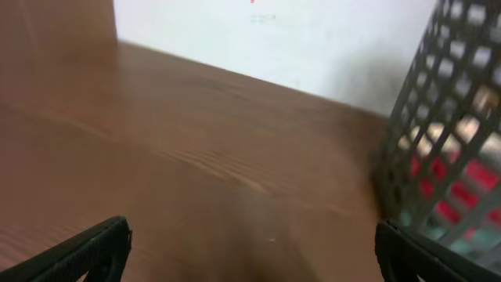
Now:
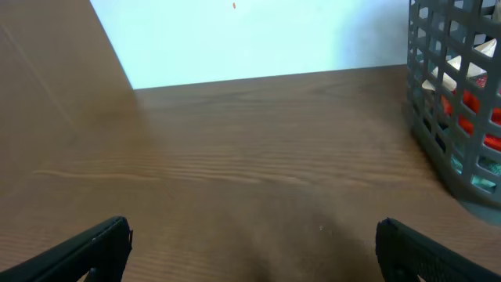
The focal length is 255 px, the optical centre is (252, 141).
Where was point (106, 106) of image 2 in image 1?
[82, 45]
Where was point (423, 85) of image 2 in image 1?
[400, 141]
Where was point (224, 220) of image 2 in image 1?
[180, 204]
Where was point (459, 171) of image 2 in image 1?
[407, 223]
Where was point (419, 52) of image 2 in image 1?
[404, 110]
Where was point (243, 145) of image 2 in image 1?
[218, 136]
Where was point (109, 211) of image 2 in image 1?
[57, 157]
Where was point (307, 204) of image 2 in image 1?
[264, 213]
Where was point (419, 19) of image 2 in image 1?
[414, 83]
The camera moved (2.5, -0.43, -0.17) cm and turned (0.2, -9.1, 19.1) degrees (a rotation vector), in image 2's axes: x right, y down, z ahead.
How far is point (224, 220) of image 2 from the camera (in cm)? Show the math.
Same point in image 1: (180, 204)
Lens distortion: small
With the camera's turn undone = (180, 204) rotated by (-0.2, 9.1, -19.1) degrees = (245, 216)
Disparity in x = 245 - 224 = 21 px
Pixels from centre = 245 - 252 = -7 px
Depth = (focal length · move right - pixels from centre · move ahead) / disparity = (255 · 2.5 - (-7) · (-0.17)) / 21 = (637.5 - 1.19) / 21 = 636.31 / 21 = 30.3 cm
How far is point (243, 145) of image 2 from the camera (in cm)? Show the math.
Same point in image 1: (218, 136)
Lens distortion: small
With the camera's turn undone = (218, 136) rotated by (-0.2, 9.1, -19.1) degrees = (258, 142)
Disparity in x = 258 - 243 = 15 px
Pixels from centre = 258 - 252 = 6 px
Depth = (focal length · move right - pixels from centre · move ahead) / disparity = (255 · 2.5 - 6 · (-0.17)) / 15 = (637.5 - (-1.02)) / 15 = 638.52 / 15 = 42.6 cm
